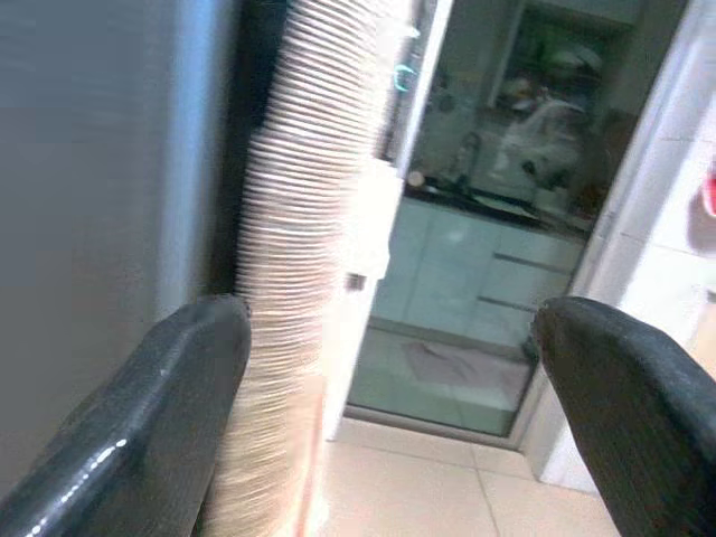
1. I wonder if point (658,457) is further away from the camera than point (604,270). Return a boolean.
false
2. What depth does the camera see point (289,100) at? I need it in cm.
10 centimeters
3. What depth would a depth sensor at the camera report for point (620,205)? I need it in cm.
105 centimeters
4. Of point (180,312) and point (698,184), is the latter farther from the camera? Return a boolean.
true
